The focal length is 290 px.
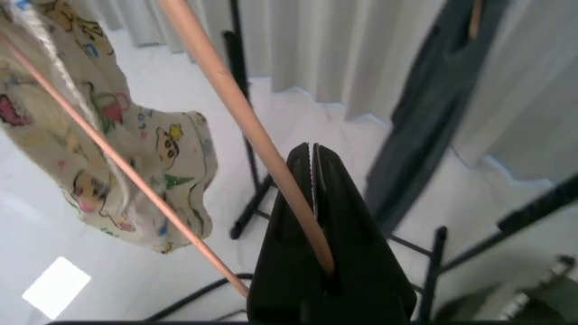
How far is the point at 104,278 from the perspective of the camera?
104.0 centimetres

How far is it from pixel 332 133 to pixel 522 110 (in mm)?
743

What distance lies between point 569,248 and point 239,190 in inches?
52.60

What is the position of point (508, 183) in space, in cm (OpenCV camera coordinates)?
(98.6, 9.3, 127.1)

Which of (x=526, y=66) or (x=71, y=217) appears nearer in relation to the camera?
(x=526, y=66)

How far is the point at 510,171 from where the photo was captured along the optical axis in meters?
1.290

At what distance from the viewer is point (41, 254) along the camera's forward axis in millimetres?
1082

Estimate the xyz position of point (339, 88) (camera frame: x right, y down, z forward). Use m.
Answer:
(0.262, -0.375, 1.455)

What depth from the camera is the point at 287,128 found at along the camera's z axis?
1.451m

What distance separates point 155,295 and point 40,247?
510mm

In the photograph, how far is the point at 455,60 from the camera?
39.9cm

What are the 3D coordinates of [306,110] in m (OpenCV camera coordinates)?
(0.102, -0.271, 1.510)

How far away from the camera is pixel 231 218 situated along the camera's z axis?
118.5cm

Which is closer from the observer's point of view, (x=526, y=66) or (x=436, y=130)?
(x=436, y=130)

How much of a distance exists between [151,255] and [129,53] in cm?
129.5

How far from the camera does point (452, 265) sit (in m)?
0.893

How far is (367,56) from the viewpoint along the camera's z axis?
1.180 m

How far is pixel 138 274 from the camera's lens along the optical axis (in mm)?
1052

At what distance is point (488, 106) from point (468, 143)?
21.1cm

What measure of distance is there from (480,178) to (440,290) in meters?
0.561

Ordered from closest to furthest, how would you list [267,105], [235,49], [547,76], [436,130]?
[436,130]
[235,49]
[547,76]
[267,105]

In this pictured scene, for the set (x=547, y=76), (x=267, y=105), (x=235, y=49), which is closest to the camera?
(x=235, y=49)

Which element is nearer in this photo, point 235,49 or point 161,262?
point 235,49
